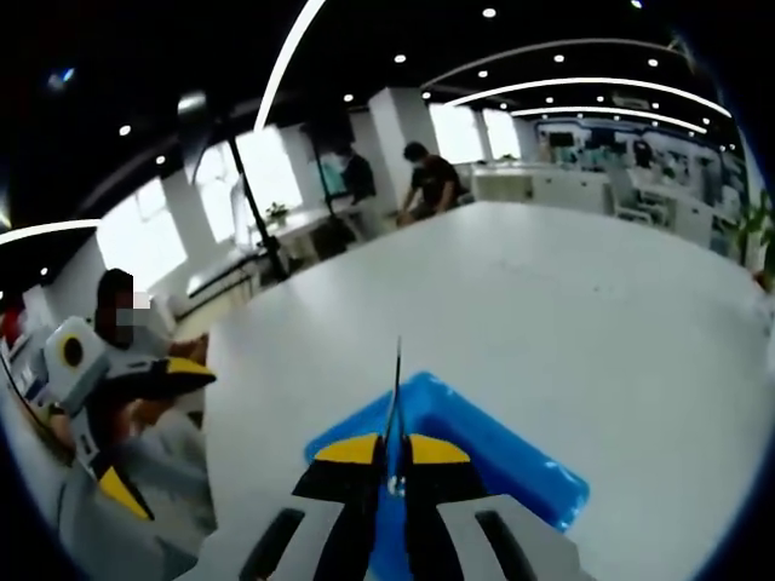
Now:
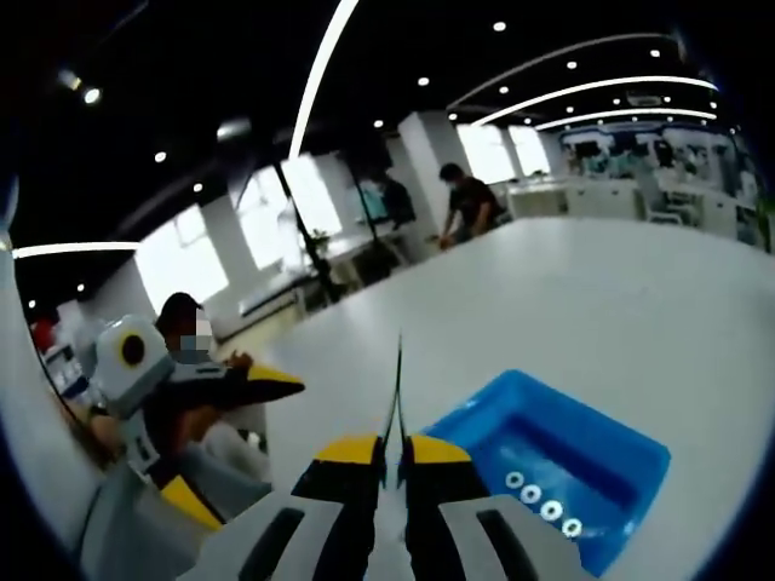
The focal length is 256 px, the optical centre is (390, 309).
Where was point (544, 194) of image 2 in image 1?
[510, 178]
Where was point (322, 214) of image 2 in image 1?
[284, 187]
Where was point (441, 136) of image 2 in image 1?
[411, 113]
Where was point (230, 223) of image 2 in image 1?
[190, 195]
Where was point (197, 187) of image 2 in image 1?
[160, 159]
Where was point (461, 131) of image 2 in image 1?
[434, 110]
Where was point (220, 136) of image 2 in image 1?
[181, 109]
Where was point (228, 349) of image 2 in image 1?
[186, 327]
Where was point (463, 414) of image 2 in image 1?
[368, 416]
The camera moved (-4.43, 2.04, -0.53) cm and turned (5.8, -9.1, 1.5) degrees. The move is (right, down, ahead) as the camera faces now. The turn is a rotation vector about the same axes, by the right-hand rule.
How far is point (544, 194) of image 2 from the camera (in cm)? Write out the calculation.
Same point in image 1: (510, 178)
Lens distortion: too large to triangulate
Depth ≈ 234.5 cm
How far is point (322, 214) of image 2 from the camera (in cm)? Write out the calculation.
Same point in image 1: (284, 187)
Lens distortion: too large to triangulate
Depth ≈ 371.1 cm
